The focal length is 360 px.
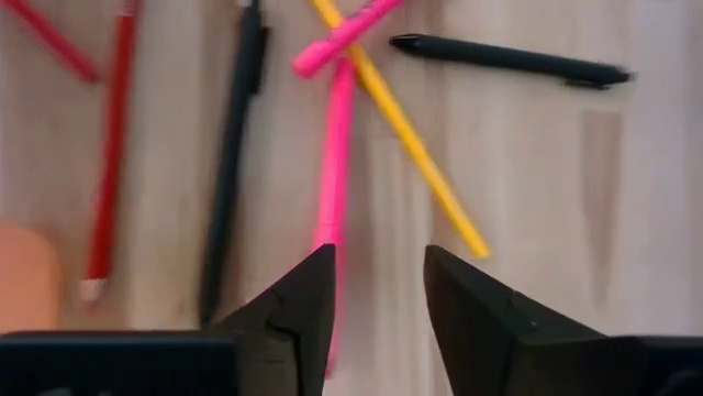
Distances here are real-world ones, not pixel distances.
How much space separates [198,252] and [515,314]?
127mm

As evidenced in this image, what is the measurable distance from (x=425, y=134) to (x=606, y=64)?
124 mm

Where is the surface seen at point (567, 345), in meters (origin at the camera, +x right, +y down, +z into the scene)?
(0.028, 0.019, 0.047)

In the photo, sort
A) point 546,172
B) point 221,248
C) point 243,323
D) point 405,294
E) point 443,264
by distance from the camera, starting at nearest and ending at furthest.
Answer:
point 243,323, point 443,264, point 221,248, point 405,294, point 546,172

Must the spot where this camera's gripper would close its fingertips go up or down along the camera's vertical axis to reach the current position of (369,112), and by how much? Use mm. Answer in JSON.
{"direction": "up", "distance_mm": 61}

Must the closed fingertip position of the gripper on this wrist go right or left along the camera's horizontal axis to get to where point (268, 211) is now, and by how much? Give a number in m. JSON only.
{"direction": "left", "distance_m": 0.048}

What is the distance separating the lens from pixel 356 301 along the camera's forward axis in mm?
167

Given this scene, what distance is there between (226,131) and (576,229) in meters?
0.191

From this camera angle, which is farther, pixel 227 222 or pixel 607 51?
pixel 607 51

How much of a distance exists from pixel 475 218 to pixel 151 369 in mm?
169

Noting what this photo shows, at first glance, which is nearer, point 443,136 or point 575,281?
point 443,136

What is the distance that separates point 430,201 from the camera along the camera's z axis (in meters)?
0.176

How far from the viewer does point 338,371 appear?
165mm

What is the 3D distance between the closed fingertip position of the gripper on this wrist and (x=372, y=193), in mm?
63

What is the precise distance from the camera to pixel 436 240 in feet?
0.581

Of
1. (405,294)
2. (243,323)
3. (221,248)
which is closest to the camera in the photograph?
(243,323)

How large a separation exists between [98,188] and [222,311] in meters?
0.070

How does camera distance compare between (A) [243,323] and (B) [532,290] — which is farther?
(B) [532,290]

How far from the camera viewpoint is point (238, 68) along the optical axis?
14.9 centimetres

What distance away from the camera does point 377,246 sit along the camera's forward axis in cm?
16.9

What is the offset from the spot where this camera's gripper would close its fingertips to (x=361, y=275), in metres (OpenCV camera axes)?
(-0.006, 0.016, 0.058)

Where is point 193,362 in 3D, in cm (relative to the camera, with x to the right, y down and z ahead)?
(-1.6, 1.6, 3.4)

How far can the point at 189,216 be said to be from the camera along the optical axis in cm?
14.8

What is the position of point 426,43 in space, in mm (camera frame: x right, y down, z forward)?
(35, -75, 169)

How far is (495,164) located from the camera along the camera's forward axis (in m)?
0.186

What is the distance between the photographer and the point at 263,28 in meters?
0.154

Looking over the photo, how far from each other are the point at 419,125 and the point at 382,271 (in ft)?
0.238
